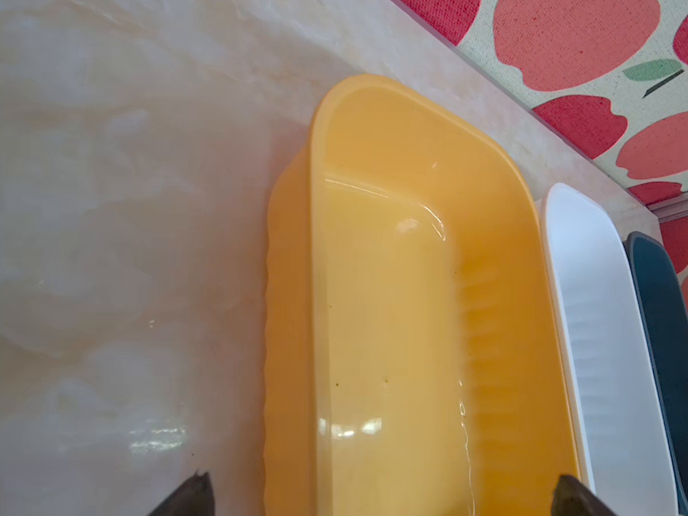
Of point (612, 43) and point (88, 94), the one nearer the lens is point (88, 94).
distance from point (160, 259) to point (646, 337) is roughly thirty-seven centimetres
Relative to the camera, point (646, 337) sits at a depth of thirty centimetres.
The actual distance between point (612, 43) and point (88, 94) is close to forty-seven centimetres.
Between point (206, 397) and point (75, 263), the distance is seven centimetres.
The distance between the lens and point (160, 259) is sixteen centimetres.
